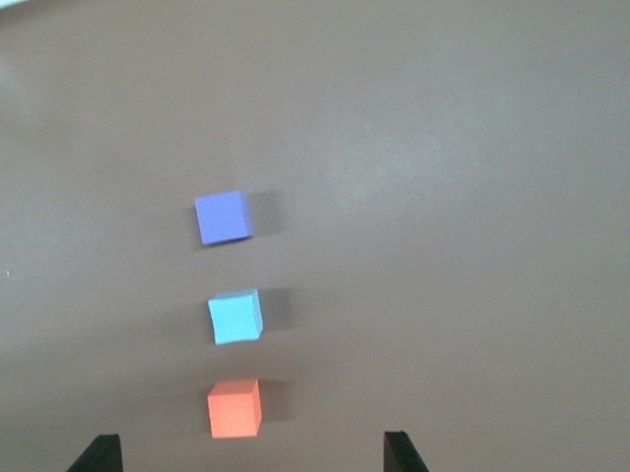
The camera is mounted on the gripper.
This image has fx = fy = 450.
[request] Please report the left/right offset of the blue block at (235, 311) from the gripper. I need it in mm. A rough figure will do.
[reply] left by 47
[request] How far must the end effector move forward until its tips are level with the blue block at (235, 311) (mm)? A rough figure will do. Digits only.
[reply] 422
